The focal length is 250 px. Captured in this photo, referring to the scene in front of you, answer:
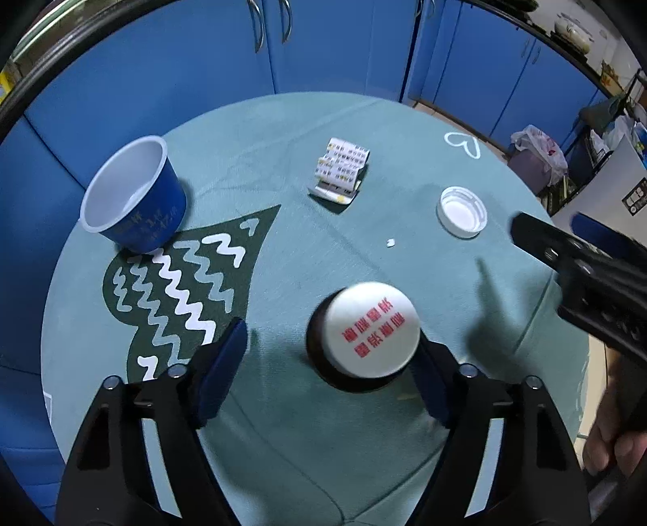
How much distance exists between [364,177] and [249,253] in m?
0.103

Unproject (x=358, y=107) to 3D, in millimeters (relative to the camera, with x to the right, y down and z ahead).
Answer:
(38, -163, 229)

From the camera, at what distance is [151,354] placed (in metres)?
0.130

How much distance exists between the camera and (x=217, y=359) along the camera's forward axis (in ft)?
0.261

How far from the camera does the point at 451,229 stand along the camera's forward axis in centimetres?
16.0

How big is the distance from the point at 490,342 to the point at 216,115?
33.3 cm

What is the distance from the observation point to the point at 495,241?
0.527 ft

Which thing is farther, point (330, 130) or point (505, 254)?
point (330, 130)

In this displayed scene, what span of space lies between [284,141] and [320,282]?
13.5cm

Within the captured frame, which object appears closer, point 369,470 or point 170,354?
point 369,470

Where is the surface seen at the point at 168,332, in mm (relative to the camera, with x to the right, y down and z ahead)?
(-102, 48, 137)

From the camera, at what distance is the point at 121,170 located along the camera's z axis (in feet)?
0.487

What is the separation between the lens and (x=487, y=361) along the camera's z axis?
4.94 inches

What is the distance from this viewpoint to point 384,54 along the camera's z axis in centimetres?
59.4

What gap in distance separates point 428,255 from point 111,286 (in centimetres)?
24.6

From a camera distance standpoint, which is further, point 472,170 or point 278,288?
point 472,170

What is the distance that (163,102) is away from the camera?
24.3 cm

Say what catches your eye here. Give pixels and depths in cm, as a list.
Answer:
- crumpled printed carton (342, 169): 16.0 cm
- blue paper cup (134, 194): 17.2 cm
- round teal-clothed table (283, 445): 11.0 cm
- tiny white crumb (390, 242): 16.0 cm
